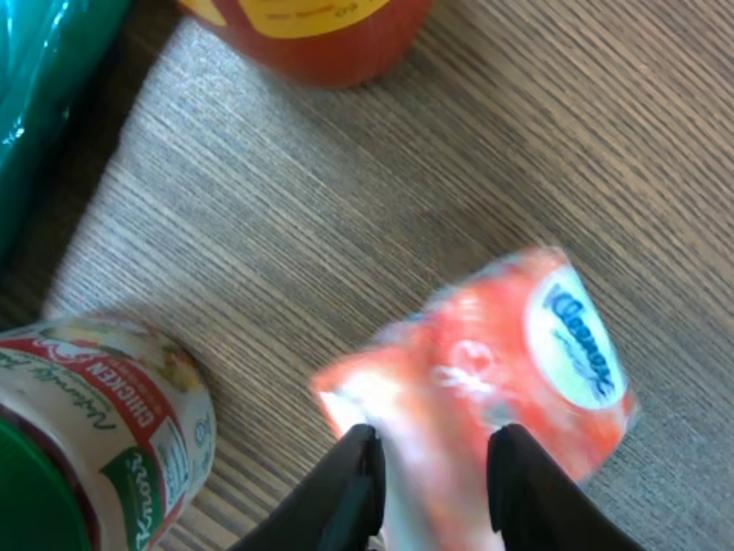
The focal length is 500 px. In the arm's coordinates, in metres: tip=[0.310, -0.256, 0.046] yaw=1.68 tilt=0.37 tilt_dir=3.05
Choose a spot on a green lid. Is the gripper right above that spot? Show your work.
Green lid: at (14, 504)
Spot straight below the gripper: (431, 418)
Offset right in the image ≈ -0.067 m
Offset up in the image ≈ -0.002 m
Image right, in the arm's axes = (cos(yaw), sin(yaw)) = (cos(1.68), sin(1.68)) = (-0.109, 0.994)
Image up, in the arm's axes = (-sin(yaw), cos(yaw)) = (-0.994, -0.109)
Move = offset right × image right + offset up × image up = -0.067 × (-0.109, 0.994) + (-0.002) × (-0.994, -0.109) = (0.009, -0.066) m
Goal = tip + move = (0.310, -0.256) + (0.009, -0.066) = (0.319, -0.322) m
Length of the move = √(0.009² + (-0.066)²) = 0.067 m
Lined up (within 0.02 m)? 0.067 ≥ 0.02, so no
